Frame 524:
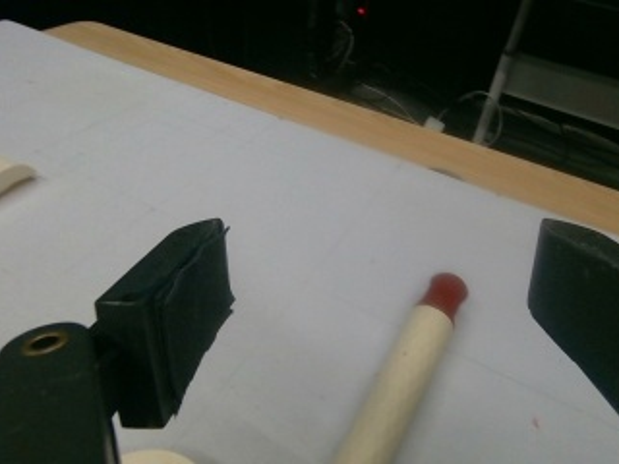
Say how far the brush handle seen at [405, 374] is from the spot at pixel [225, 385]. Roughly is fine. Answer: It comes to 8 cm.
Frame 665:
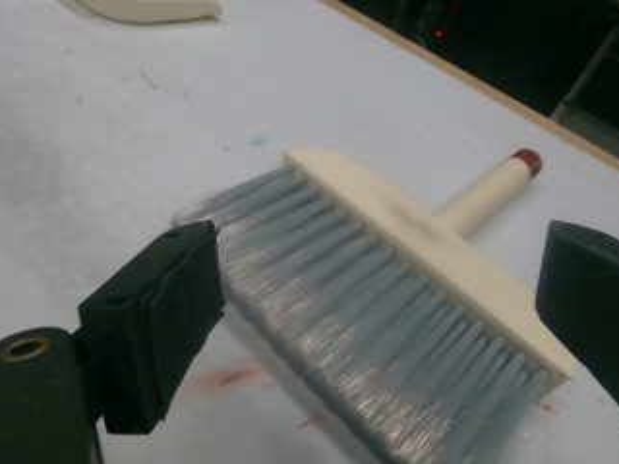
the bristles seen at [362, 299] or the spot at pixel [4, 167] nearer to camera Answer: The bristles seen at [362, 299] is in front.
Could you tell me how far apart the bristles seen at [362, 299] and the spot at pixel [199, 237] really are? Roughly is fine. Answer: Close to 9 cm.
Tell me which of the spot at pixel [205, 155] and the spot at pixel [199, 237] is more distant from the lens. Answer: The spot at pixel [205, 155] is the more distant one.
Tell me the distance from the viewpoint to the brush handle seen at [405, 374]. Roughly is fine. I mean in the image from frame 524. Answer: The camera is 18 cm from the brush handle seen at [405, 374].
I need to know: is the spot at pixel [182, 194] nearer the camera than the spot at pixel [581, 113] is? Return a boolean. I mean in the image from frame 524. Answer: true
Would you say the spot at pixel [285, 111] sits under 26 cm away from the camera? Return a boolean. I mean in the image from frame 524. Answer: false
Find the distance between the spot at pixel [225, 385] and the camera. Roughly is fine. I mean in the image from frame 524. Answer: 20 cm from the camera.
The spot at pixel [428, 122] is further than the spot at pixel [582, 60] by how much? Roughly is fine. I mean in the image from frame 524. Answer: About 38 cm.
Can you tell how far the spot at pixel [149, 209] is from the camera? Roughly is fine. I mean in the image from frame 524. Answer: Roughly 29 cm from the viewpoint.
